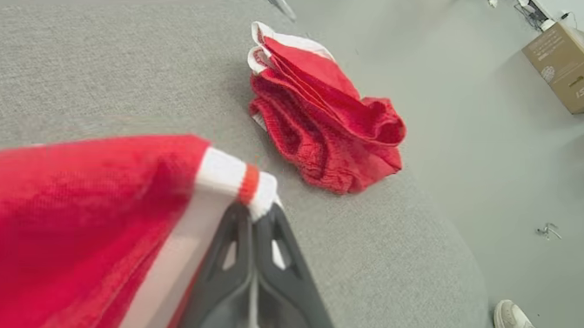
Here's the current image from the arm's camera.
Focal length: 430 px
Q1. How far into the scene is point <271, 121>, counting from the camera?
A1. 359 mm

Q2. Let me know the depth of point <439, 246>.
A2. 439 mm

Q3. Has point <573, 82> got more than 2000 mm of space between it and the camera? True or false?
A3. true

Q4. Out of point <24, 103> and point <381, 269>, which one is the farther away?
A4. point <381, 269>

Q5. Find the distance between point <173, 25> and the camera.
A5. 380 mm

